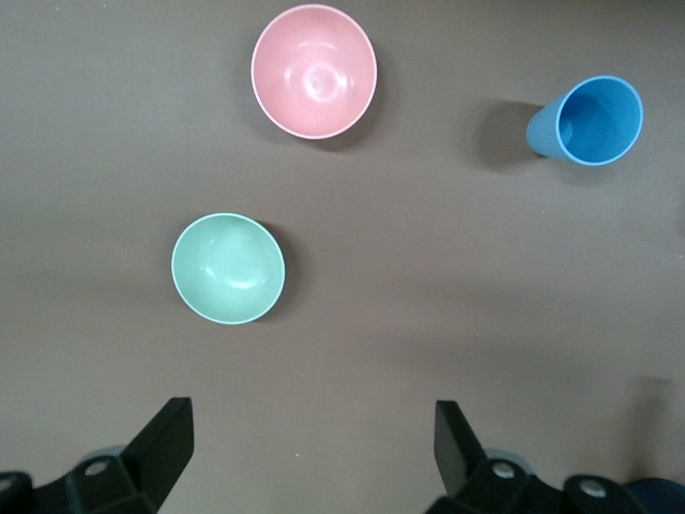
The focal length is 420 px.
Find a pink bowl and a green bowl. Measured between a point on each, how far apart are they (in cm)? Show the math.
Pink bowl: at (313, 58), depth ~ 47.3 cm
Green bowl: at (227, 259), depth ~ 53.3 cm
Offset across the image ~ 25.8 cm
Depth offset = 53.3 - 47.3 = 6.0 cm
Straight-line distance = sqrt(offset across the image**2 + depth offset**2) = sqrt(25.8**2 + 6.0**2) = 26.5 cm
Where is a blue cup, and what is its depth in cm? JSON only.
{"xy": [591, 125], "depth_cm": 46.0}
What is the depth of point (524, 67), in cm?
48.3
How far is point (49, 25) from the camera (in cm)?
48.7
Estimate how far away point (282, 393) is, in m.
0.576
